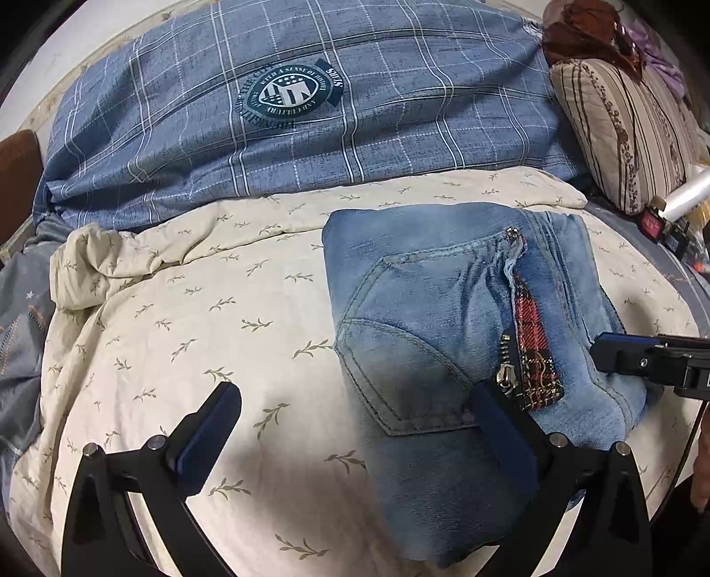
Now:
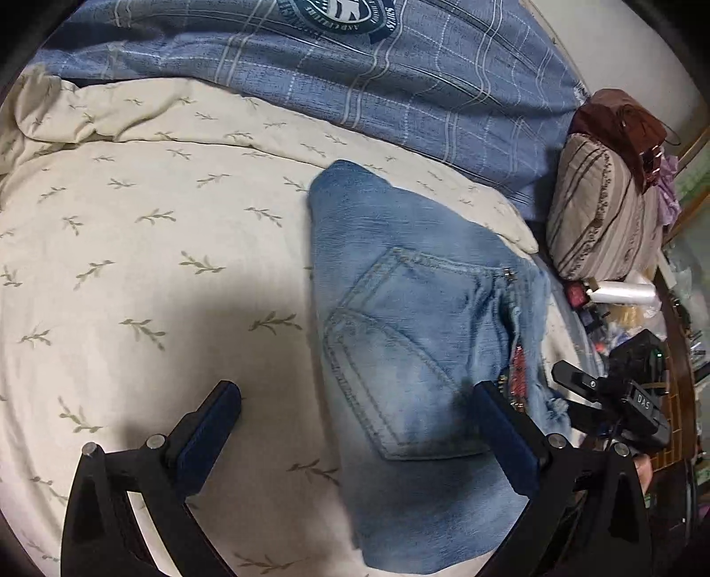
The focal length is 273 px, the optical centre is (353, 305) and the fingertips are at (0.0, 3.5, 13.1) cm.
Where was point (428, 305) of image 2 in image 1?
[415, 294]
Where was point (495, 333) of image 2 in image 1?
[490, 296]
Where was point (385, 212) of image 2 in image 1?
[364, 235]
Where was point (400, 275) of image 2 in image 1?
[386, 278]
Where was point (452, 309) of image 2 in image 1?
[441, 290]
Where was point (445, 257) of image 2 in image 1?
[435, 247]
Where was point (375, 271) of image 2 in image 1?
[364, 283]
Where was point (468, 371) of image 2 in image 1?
[461, 342]
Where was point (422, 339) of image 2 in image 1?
[408, 324]
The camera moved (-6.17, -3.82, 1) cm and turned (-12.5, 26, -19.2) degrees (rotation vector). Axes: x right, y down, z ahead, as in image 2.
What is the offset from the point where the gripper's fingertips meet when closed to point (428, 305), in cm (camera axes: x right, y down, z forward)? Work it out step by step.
Match in image 1: (415, 294)
Lens distortion: small
With the camera's turn undone = (415, 294) rotated by (12.5, -26, 19.2) degrees = (301, 234)
Parallax in x = 301 − 428 = -127 px
Pixels from centre = 301 − 353 = -52 px
Depth = (focal length × move right − pixels from centre × move ahead) ÷ parallax = (273 × (-6.17) − (-52) × 1) ÷ (-127) = (-1684.41 − (-52)) ÷ (-127) = -1632.41 ÷ (-127) = 12.9 cm
Right of the camera = (x − centre x) × depth ÷ focal length = (428 − 353) × 12.9 ÷ 273 = 3.5 cm
Down from the camera = (y − centre y) × depth ÷ focal length = (305 − 305) × 12.9 ÷ 273 = 0.0 cm
Offset = (right, down, depth) − fingertips = (3.5, 0.0, 12.9) − (0.0, 3.5, 13.1) = (3.5, -3.5, -0.2) cm
Between the fingers? no
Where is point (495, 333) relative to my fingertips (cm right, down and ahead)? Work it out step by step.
Match in image 1: (490, 296)
Lens distortion: noticeable, but triangulation still works here
With the camera's turn undone = (490, 296) rotated by (12.5, -26, 19.2) degrees = (364, 262)
Parallax in x = 364 − 495 = -131 px
Pixels from centre = 364 − 353 = 11 px
Depth = (focal length × move right − pixels from centre × move ahead) ÷ parallax = (273 × (-6.17) − 11 × 1) ÷ (-131) = (-1684.41 − 11) ÷ (-131) = -1695.41 ÷ (-131) = 12.9 cm
Right of the camera ≈ 7.4 cm
Down from the camera ≈ 1.5 cm
Offset = (right, down, depth) − fingertips = (7.4, 1.5, 12.9) − (0.0, 3.5, 13.1) = (7.4, -2.0, -0.2) cm
Between the fingers? no
